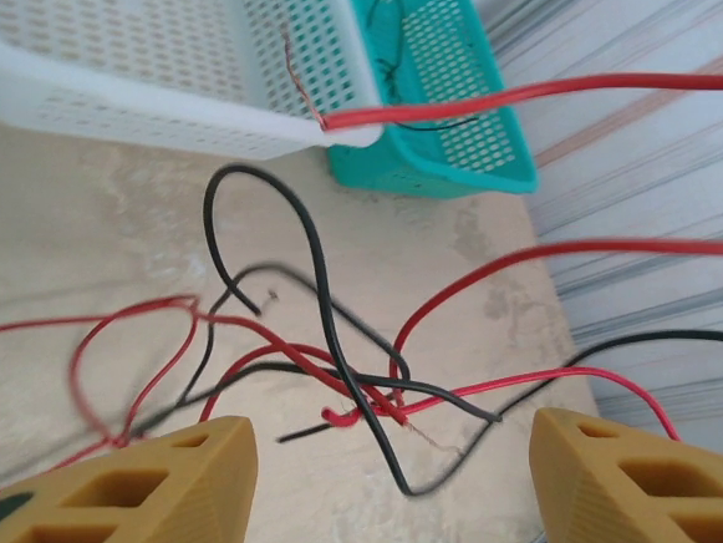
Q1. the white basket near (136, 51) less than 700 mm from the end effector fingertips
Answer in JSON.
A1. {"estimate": true}

